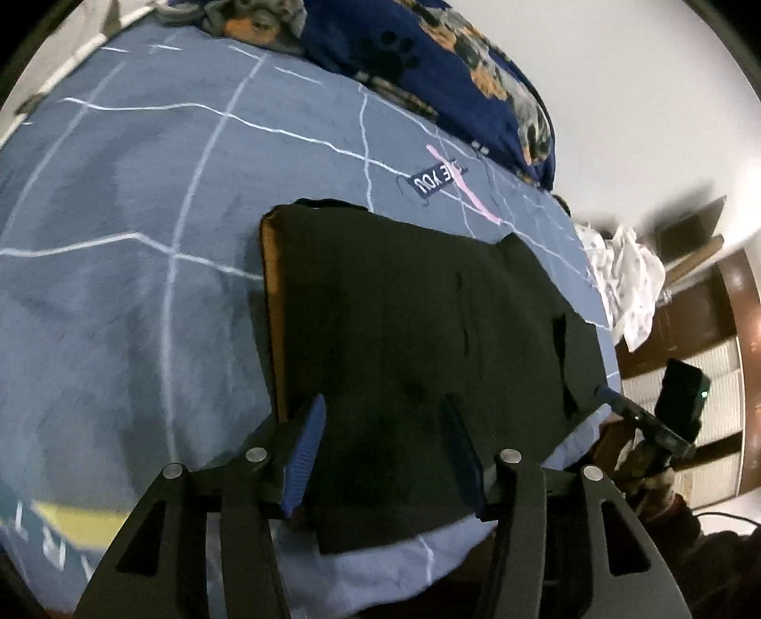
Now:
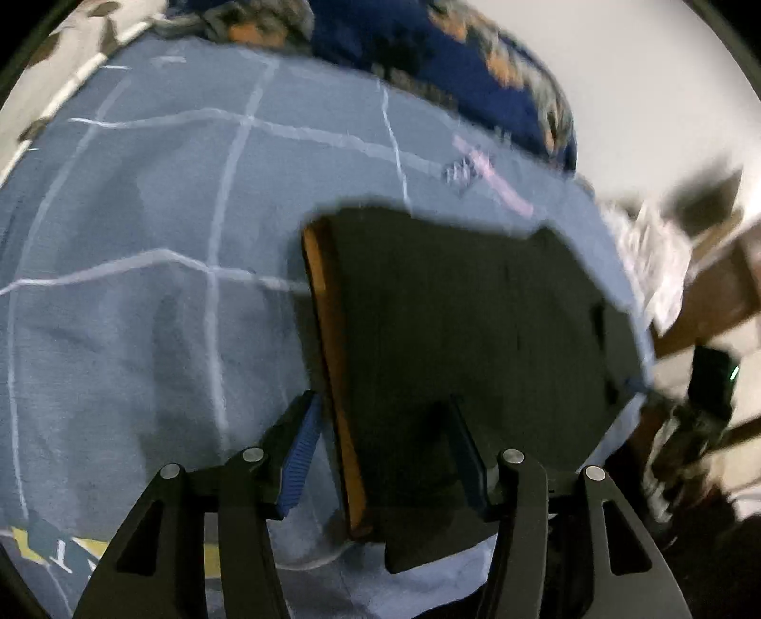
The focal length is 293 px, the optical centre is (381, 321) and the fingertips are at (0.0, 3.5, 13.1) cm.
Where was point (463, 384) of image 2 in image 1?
[409, 384]
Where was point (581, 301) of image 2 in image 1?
[543, 312]
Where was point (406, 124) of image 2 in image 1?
[381, 131]
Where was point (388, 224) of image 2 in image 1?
[343, 222]
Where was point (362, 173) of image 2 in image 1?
[329, 174]
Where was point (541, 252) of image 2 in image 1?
[503, 263]
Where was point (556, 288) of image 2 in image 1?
[516, 297]
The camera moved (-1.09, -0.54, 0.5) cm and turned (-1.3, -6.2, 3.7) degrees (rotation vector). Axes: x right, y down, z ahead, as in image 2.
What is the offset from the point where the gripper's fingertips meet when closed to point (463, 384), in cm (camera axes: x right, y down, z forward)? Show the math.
Same point in image 1: (409, 384)
Lens distortion: too large to triangulate
Depth ≈ 12.9 cm
Right of the camera ≈ 3.8 cm
Down from the camera ≈ 2.9 cm
From the fingertips = (right, down, depth) - fingertips = (3.8, 2.9, 12.9) - (0.0, 3.5, 13.1) = (3.8, -0.6, -0.2) cm
If I closed now, would that point be between the fingertips? maybe
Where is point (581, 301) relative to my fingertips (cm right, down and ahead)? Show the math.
Same point in image 1: (543, 312)
Lens distortion: too large to triangulate
Depth ≈ 26.7 cm
Right of the camera ≈ 22.0 cm
Down from the camera ≈ -2.3 cm
From the fingertips = (right, down, depth) - fingertips = (22.0, -2.3, 26.7) - (0.0, 3.5, 13.1) = (22.0, -5.8, 13.6) cm
If I closed now, would that point be between the fingertips? no
